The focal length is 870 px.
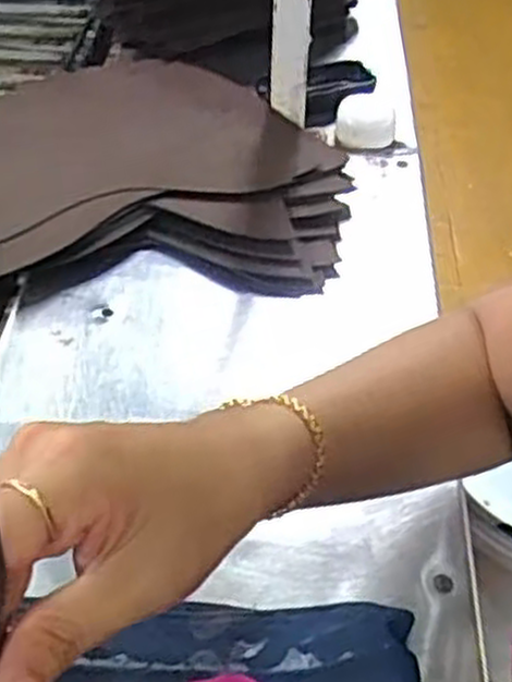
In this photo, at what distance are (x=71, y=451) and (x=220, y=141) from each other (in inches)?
20.47

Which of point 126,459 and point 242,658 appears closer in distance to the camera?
point 126,459

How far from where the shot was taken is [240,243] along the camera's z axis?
64.3 centimetres

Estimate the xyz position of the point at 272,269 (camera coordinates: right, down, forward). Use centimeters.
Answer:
(1.2, -5.2, 63.0)

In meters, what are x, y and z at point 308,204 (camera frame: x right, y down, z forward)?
(0.041, -0.107, 0.678)

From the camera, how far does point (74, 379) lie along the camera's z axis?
1.851 feet

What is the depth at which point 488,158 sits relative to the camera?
6.527 feet

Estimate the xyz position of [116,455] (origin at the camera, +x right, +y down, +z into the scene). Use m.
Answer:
(-0.039, 0.032, 0.249)

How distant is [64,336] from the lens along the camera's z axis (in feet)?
1.953

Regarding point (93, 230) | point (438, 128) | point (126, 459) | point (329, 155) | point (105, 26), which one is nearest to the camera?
point (126, 459)

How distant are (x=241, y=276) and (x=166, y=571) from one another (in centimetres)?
39.1

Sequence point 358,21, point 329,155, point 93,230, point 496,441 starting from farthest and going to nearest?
1. point 358,21
2. point 329,155
3. point 93,230
4. point 496,441

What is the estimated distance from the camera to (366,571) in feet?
1.574

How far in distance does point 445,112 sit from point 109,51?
130.4cm

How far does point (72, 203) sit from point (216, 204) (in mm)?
108

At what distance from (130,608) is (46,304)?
15.42 inches

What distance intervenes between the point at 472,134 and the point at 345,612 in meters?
1.754

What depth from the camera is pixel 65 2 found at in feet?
3.303

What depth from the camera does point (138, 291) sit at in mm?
619

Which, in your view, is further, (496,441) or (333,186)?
(333,186)

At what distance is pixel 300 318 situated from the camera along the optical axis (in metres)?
0.671

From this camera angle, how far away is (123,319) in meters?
0.614

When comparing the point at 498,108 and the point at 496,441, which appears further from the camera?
the point at 498,108
